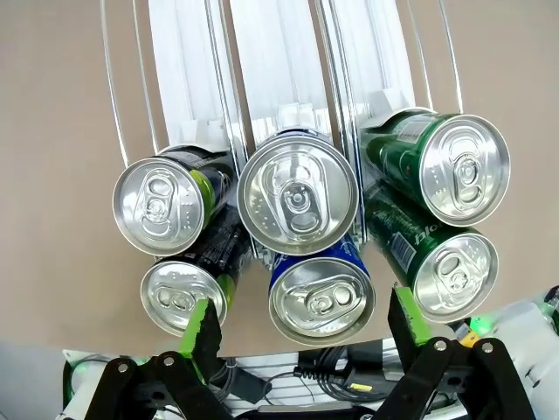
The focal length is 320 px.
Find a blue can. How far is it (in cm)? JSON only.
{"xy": [320, 299], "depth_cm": 14.3}
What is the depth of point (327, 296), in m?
0.142
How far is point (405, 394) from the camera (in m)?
0.073
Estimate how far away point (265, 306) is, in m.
0.310
